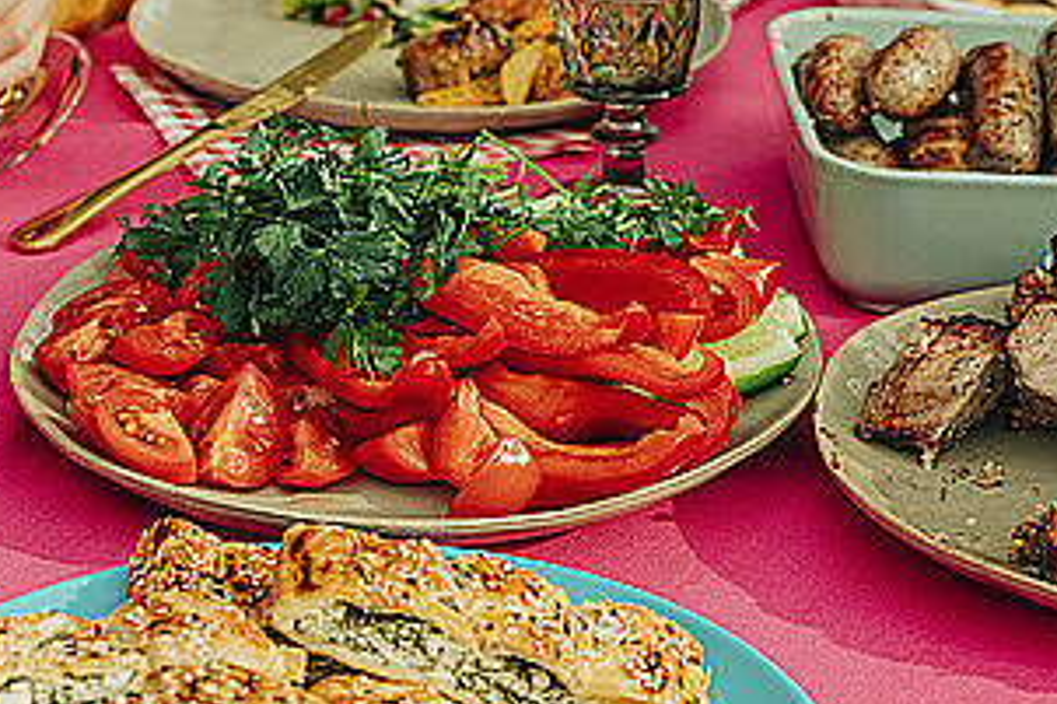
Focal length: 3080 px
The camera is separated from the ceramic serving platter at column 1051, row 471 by 1.04 m.
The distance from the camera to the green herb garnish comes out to 1.03 m.
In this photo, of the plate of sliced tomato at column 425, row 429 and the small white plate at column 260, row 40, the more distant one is the small white plate.
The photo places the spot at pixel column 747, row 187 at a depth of 1.31 m.
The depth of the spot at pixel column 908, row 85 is 1.21 m.
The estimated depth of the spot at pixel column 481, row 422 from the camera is 1.00 m.
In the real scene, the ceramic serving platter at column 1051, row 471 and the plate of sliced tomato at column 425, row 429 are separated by 0.21 m, point to point.
